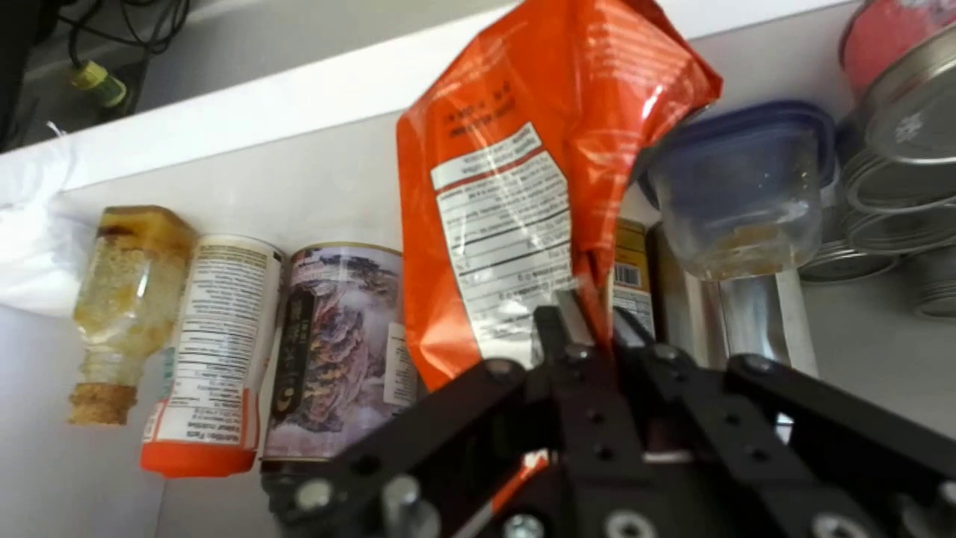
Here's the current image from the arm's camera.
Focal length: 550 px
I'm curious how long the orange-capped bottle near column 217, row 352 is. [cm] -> 14.2 centimetres
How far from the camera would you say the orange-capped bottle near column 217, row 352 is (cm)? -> 32.6 centimetres
